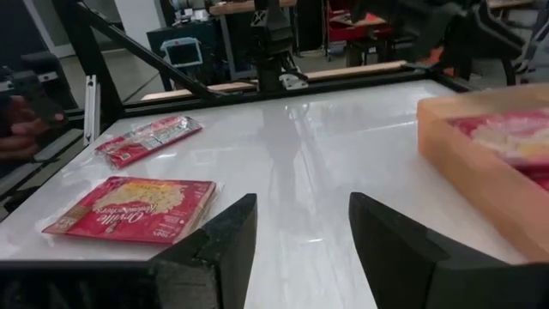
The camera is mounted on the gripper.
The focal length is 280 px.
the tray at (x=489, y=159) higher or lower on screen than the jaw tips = higher
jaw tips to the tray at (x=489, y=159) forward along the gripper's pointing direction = 13 cm
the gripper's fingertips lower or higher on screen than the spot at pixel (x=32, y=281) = higher
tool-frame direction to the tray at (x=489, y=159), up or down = down
